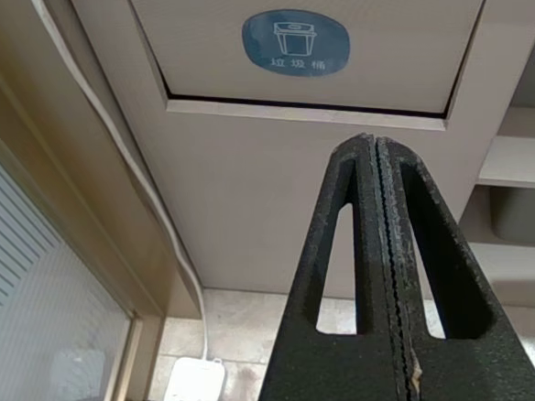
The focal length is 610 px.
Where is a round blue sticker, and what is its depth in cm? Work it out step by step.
Location: (295, 40)
Endpoints: (243, 43), (349, 43)
Apparent span = 349 − 243 = 106 px
Actual span ≈ 10.0 cm
Distance = focal length × actual span / apparent span = 610 × 10.0 / 106 = 57.5 cm
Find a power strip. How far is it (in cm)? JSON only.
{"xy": [197, 374], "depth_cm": 104.5}
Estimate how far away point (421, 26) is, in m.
0.526
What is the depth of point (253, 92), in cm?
64.3
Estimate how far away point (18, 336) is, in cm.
65.8
